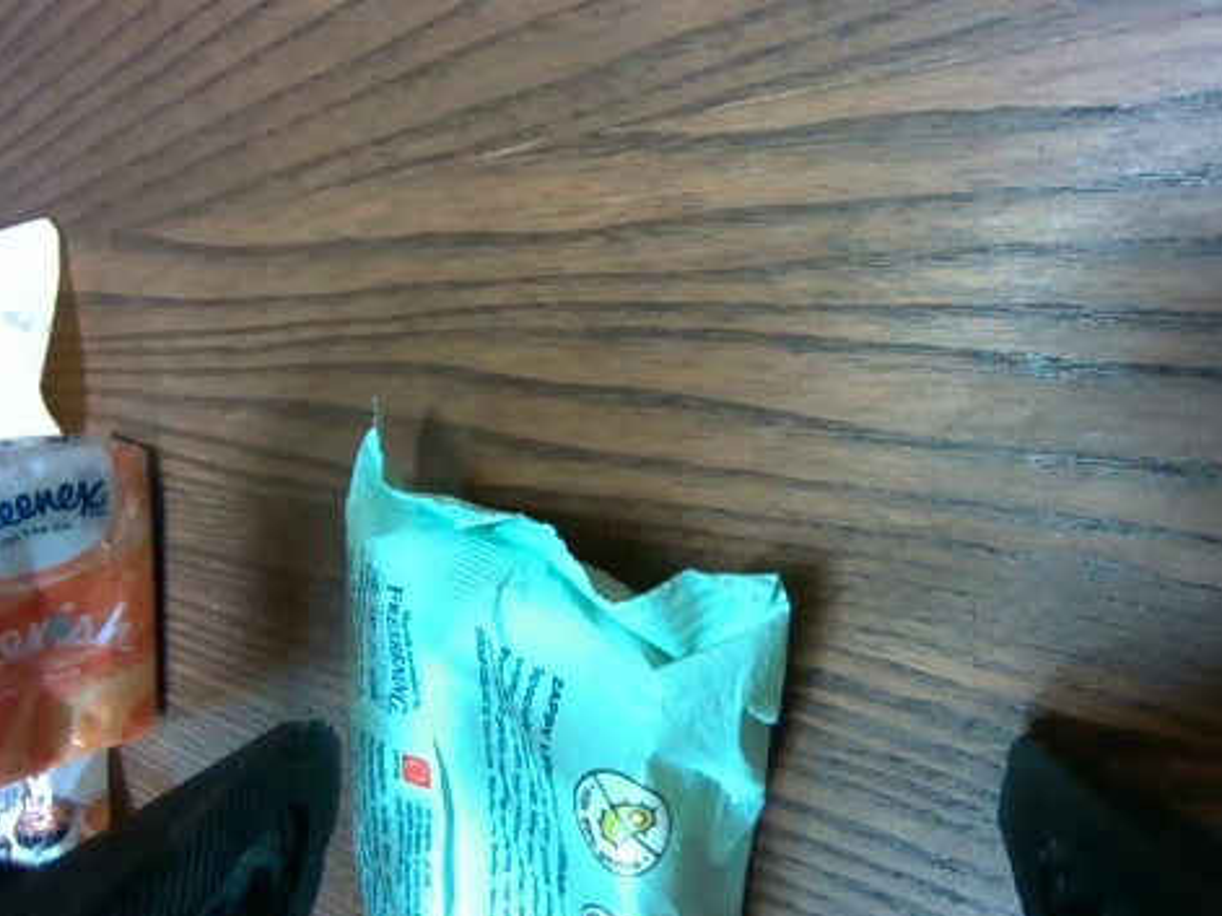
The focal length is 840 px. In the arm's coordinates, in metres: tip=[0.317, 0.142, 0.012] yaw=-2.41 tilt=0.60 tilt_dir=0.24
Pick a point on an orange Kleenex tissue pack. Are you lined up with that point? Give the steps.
Orange Kleenex tissue pack: pixel (3, 600)
Spot straight below the gripper: (710, 741)
Error right in the picture ~ -0.165 m
Error up in the picture ~ -0.008 m, ignoring height (the point only appears above the landing spot because of the viewpoint)
Picture right, in the arm's axes = (cos(yaw), sin(yaw)) = (cos(-2.41), sin(-2.41)) = (-0.744, -0.668)
Picture up, in the arm's axes = (-sin(yaw), cos(yaw)) = (0.668, -0.744)
Move = error right * picture right + error up * picture up = -0.165 * (-0.744, -0.668) + (-0.008) * (0.668, -0.744) = (0.117, 0.116) m
New position = tip + move = (0.317, 0.142) + (0.117, 0.116) = (0.434, 0.258) m
Length of the move = sqrt(0.117**2 + 0.116**2) = 0.165 m
Lined up (within 0.02 m)? 0.165 >= 0.02, so no
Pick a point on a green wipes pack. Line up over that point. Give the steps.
Green wipes pack: pixel (569, 699)
Spot straight below the gripper: (710, 741)
Error right in the picture ~ -0.018 m
Error up in the picture ~ 0.003 m
Picture right, in the arm's axes = (cos(yaw), sin(yaw)) = (cos(-2.41), sin(-2.41)) = (-0.744, -0.668)
Picture up, in the arm's axes = (-sin(yaw), cos(yaw)) = (0.668, -0.744)
Move = error right * picture right + error up * picture up = -0.018 * (-0.744, -0.668) + 0.003 * (0.668, -0.744) = (0.015, 0.010) m
New position = tip + move = (0.317, 0.142) + (0.015, 0.010) = (0.332, 0.152) m
Length of the move = sqrt(0.015**2 + 0.010**2) = 0.018 m
Lined up already (within 0.02 m)? 0.018 < 0.02, so yes
